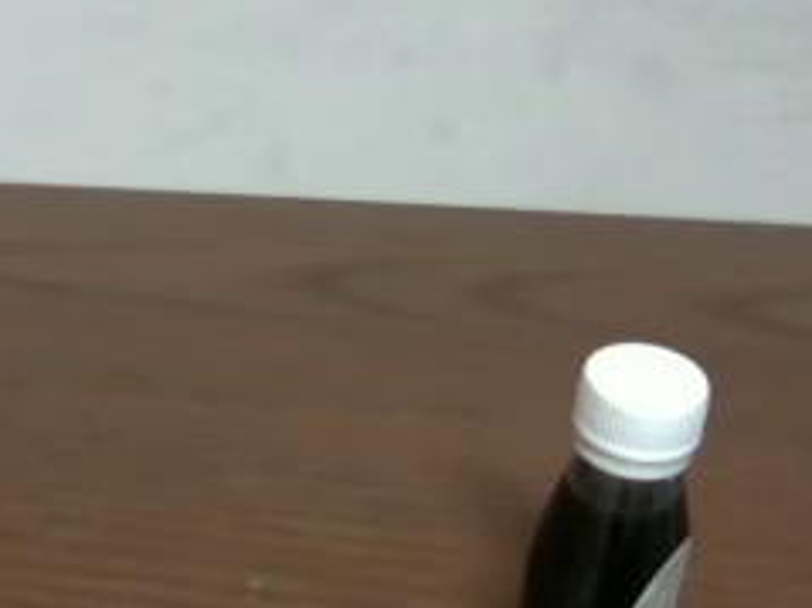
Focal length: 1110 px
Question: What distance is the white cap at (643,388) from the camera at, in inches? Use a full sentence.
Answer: The range from the camera to the white cap at (643,388) is 10.1 inches.

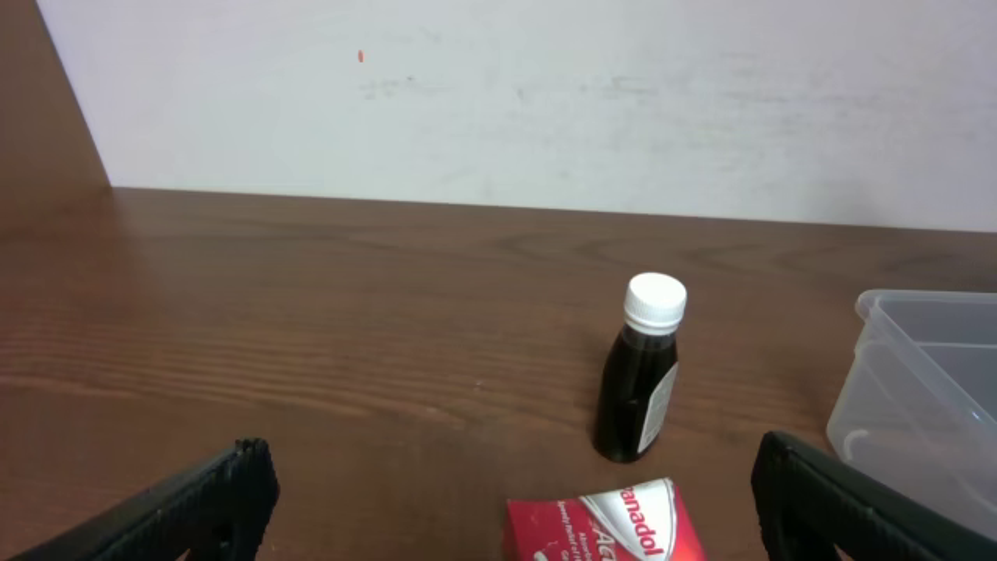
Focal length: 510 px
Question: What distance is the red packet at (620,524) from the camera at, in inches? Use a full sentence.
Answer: The range from the camera to the red packet at (620,524) is 9.0 inches.

